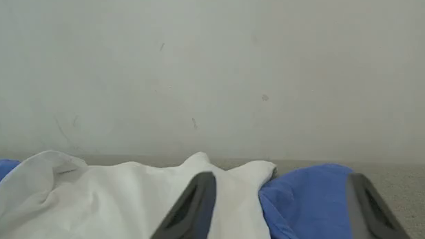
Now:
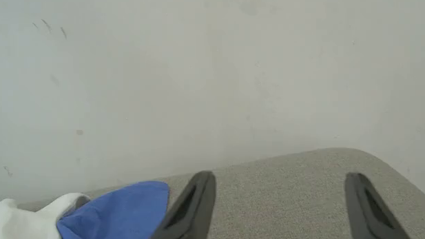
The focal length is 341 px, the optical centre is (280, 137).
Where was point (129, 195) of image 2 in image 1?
[318, 176]
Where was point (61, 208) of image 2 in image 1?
[259, 176]
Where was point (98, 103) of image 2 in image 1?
[288, 71]
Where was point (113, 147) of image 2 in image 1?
[291, 119]
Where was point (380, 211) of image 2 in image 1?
on the gripper
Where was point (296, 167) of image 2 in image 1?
out of view
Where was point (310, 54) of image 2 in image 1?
out of view
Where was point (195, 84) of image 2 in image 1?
[394, 64]
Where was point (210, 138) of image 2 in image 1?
[394, 127]
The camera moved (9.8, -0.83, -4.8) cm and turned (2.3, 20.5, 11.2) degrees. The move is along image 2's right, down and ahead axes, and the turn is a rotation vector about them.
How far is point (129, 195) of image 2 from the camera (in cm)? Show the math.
In image 1: (318, 176)
Lens distortion: small
Corrected for the turn = (318, 176) rotated by (-2.3, -20.5, -11.2) degrees = (203, 195)
Shift in x = 203 - 129 = 74 px
Pixels from centre = 203 - 280 = -77 px
Depth = (focal length · move right - pixels from centre · move ahead) / shift = (341 · 9.8 - (-77) · (-4.8)) / 74 = (3341.8 - 369.6) / 74 = 2972.2 / 74 = 40.2 cm
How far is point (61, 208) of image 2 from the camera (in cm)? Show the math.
In image 1: (259, 176)
Lens distortion: small
Corrected for the turn = (259, 176) rotated by (-2.3, -20.5, -11.2) degrees = (139, 210)
Shift in x = 139 - 61 = 78 px
Pixels from centre = 139 - 280 = -141 px
Depth = (focal length · move right - pixels from centre · move ahead) / shift = (341 · 9.8 - (-141) · (-4.8)) / 78 = (3341.8 - 676.8) / 78 = 2665 / 78 = 34.2 cm
